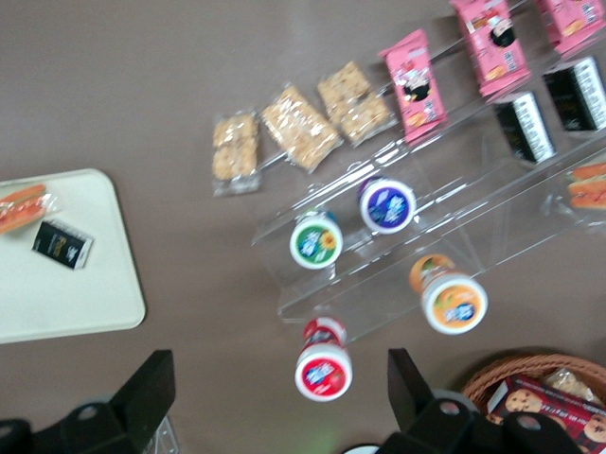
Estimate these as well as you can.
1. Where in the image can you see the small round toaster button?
This photo doesn't show any small round toaster button.
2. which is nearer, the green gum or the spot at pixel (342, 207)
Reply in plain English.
Should be the green gum.
